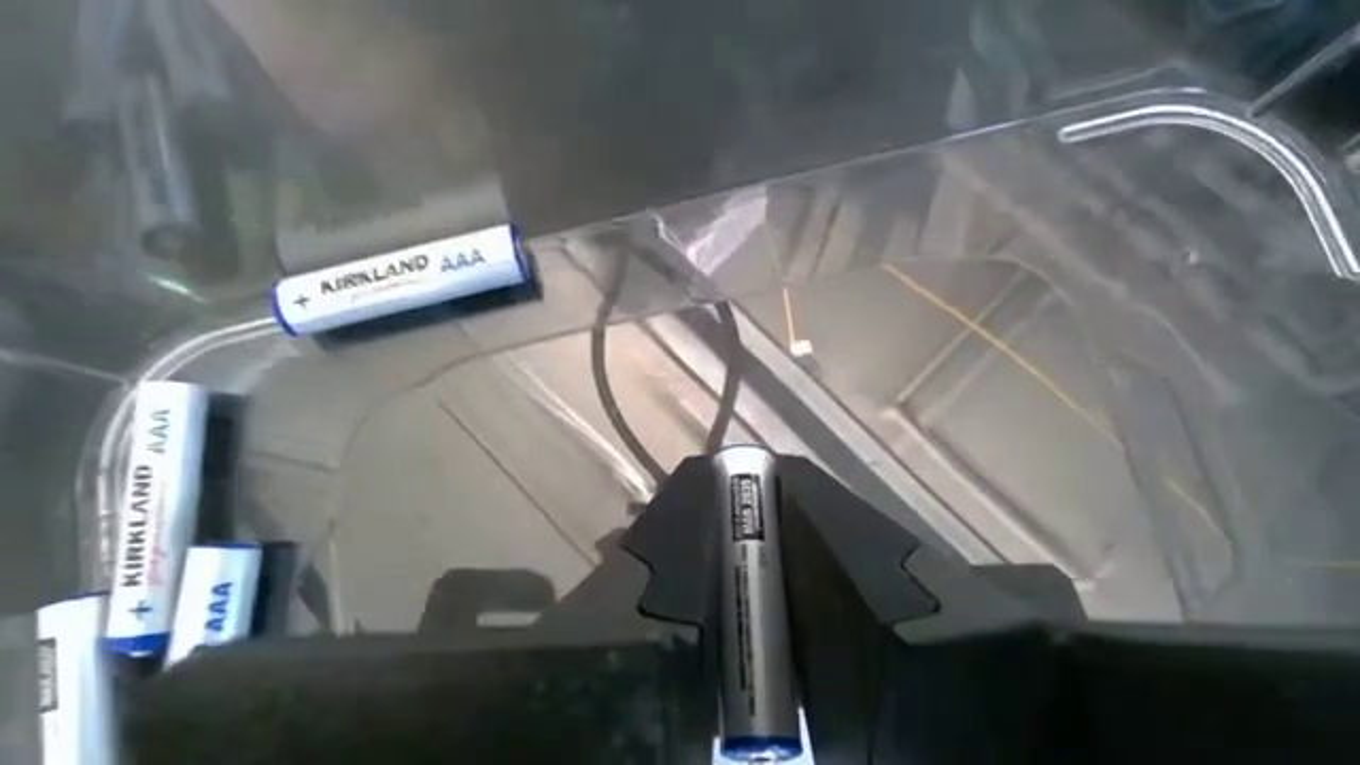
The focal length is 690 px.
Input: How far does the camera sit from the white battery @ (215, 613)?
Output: about 11.2 centimeters
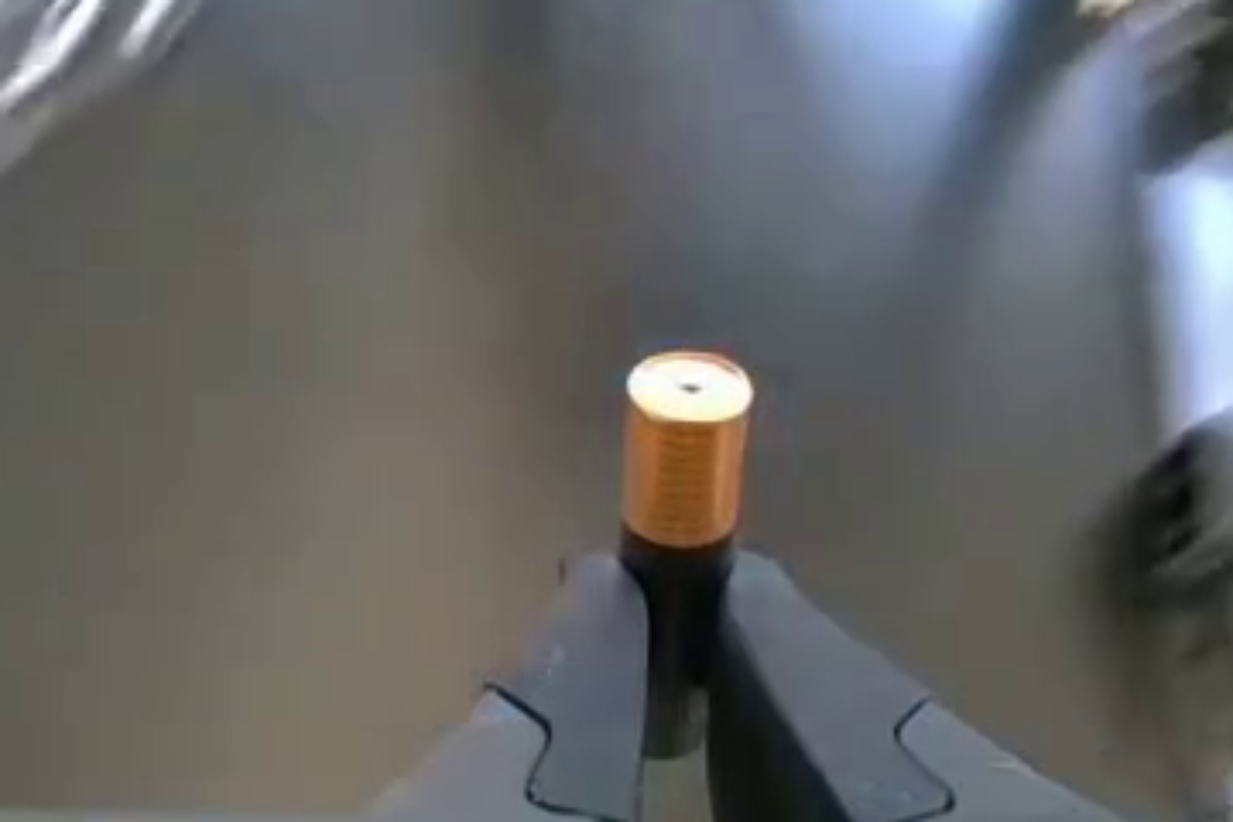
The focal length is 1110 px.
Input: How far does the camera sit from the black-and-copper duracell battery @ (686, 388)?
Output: about 9.7 centimeters
